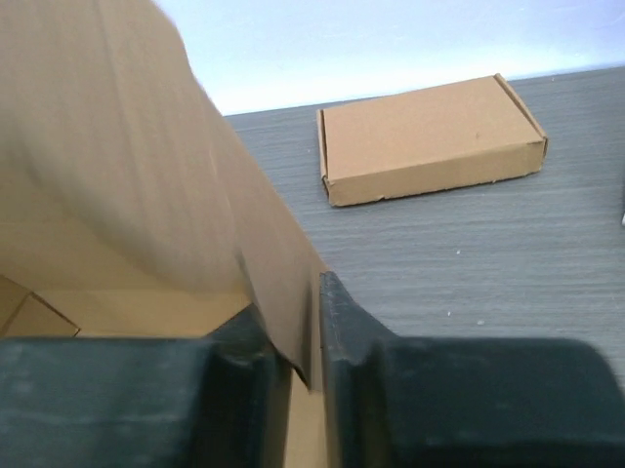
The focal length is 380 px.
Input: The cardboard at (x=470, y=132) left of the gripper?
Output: Nope
